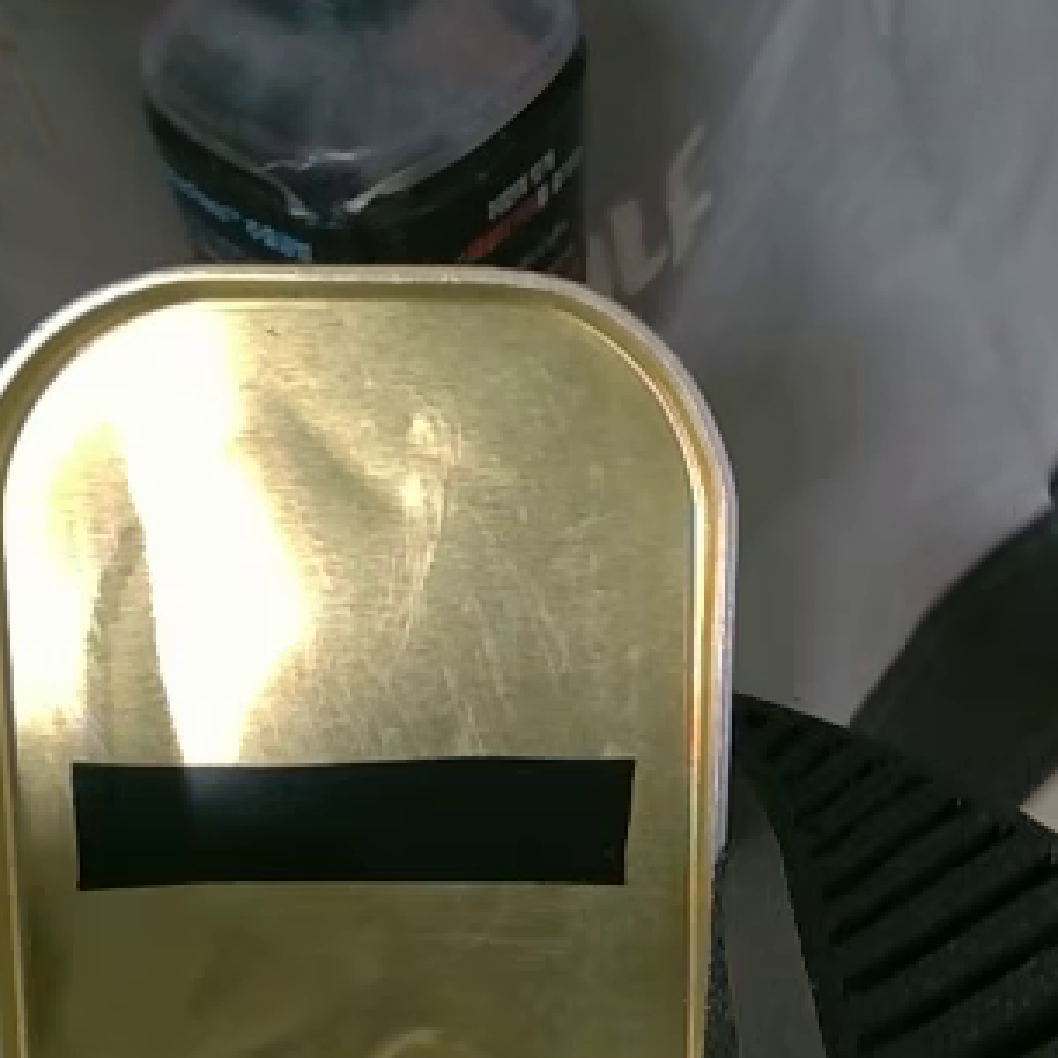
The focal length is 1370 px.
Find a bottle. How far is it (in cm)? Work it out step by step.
Pixel: (362, 95)
Edges: (143, 45), (584, 45)
Span in the image = 584 - 143 = 441 px
Physical span ≈ 7.2 cm
Depth = focal length * physical span / span in the image = 1370 * 7.2 / 441 = 22.4 cm
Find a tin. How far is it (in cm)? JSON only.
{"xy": [362, 1028], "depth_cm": 10.0}
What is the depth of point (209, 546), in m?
0.10
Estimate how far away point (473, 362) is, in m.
0.10
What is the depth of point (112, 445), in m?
0.10
